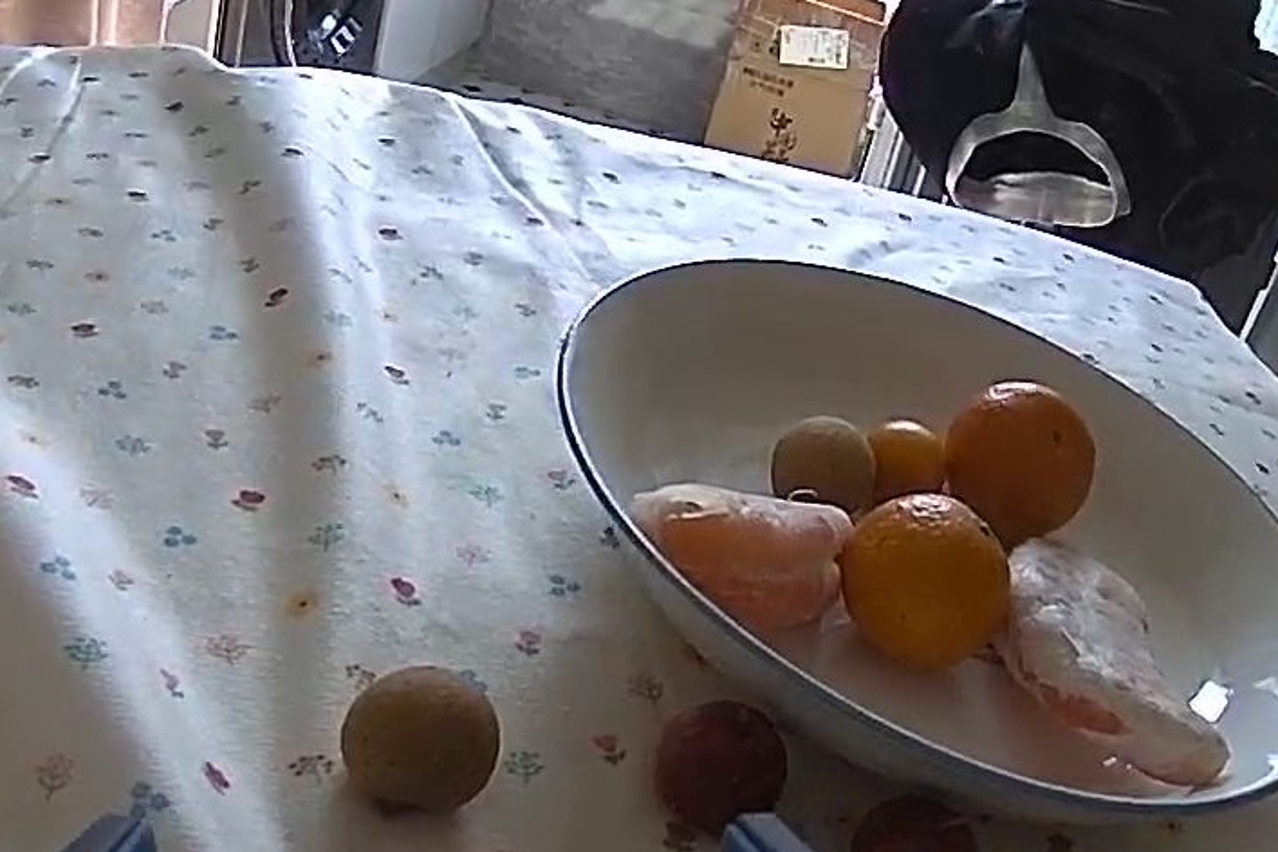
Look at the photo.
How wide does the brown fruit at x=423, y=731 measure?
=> 2.7 cm
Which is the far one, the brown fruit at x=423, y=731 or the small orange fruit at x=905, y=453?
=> the small orange fruit
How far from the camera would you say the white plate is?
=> 33.5 cm
